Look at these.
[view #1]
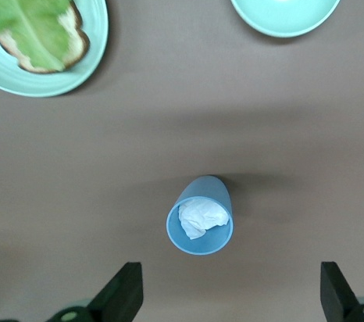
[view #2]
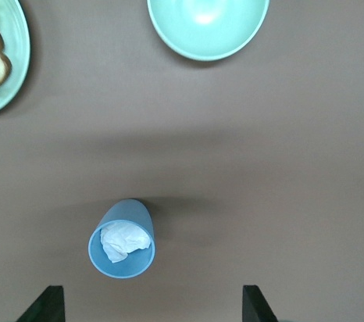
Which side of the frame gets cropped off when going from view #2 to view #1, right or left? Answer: right
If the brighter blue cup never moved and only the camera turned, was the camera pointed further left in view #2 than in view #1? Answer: no
